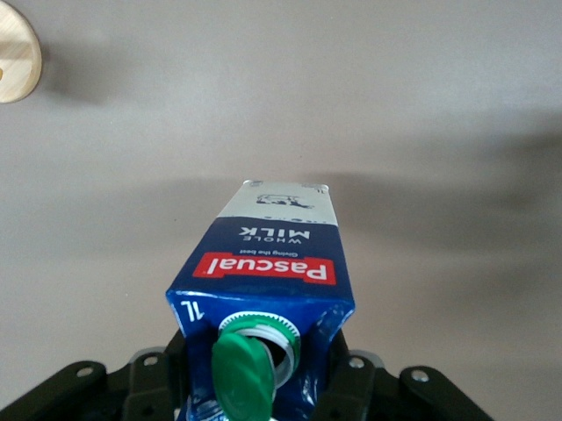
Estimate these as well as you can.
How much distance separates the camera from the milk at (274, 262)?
14.8 cm or so.
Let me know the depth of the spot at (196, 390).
Roughly 13.3 cm from the viewpoint.
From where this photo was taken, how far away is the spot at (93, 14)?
Roughly 43.9 cm from the viewpoint.
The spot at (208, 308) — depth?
The spot at (208, 308) sits about 12.6 cm away.
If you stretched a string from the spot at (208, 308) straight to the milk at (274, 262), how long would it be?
Estimated: 3.5 cm.
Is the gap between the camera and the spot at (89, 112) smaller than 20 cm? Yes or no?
No
